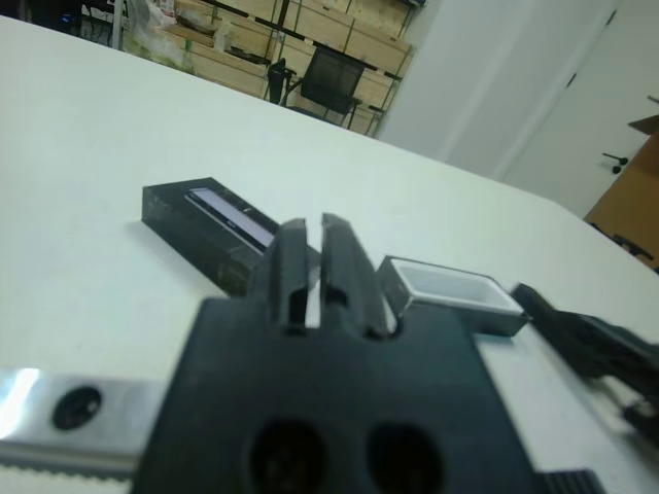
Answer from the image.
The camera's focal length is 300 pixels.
(1) distance camera pixel (167, 239)
No need to be exact.
Solution: around 0.2 m
(2) how much farther is pixel (369, 24) compared to pixel (592, 339)
No need to be exact.
Solution: around 2.4 m
(3) Between pixel (64, 313) and pixel (612, 127), which is at greater depth?
Solution: pixel (612, 127)
(4) If I'm looking through this camera, how far away is pixel (509, 153)? No need to be exact.
Solution: around 2.8 m
